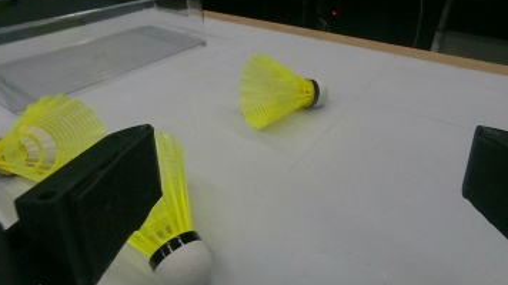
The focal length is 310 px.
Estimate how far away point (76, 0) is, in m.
0.424
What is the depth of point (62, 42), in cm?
29.7
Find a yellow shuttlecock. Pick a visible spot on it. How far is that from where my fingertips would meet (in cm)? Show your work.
Where the fingertips would meet: at (309, 150), depth ~ 11.2 cm
Yellow shuttlecock: at (276, 91), depth ~ 27.2 cm
Forward = object depth - fingertip depth = 27.2 - 11.2 = 16.0 cm
Right of the fingertips ~ -1.6 cm
Down from the fingertips ~ -4.0 cm
Straight-line distance = sqrt(forward**2 + right**2 + down**2) = sqrt(16.0**2 + (-1.6)**2 + (-4.0)**2) = 16.6 cm
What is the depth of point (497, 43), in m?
1.359
